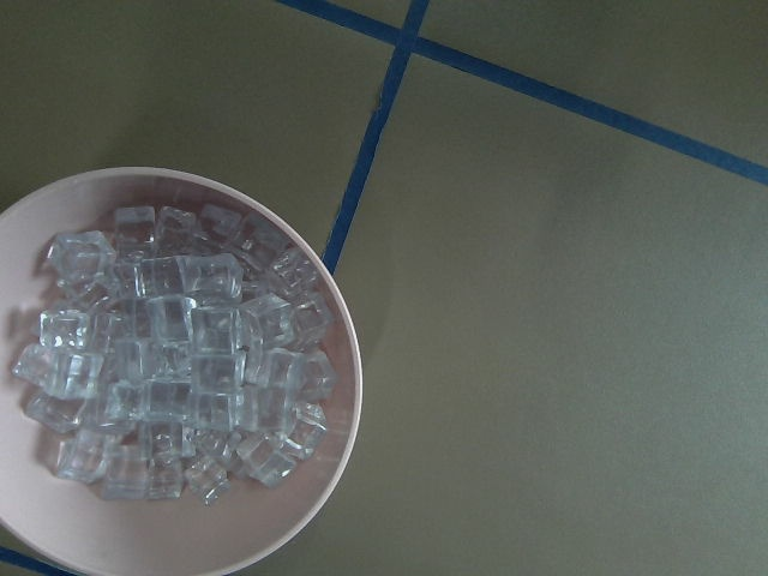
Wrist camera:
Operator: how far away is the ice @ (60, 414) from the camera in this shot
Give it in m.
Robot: 0.31 m
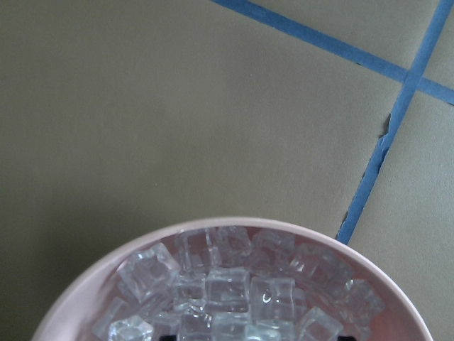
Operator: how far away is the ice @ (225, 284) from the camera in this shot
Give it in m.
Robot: 0.19 m
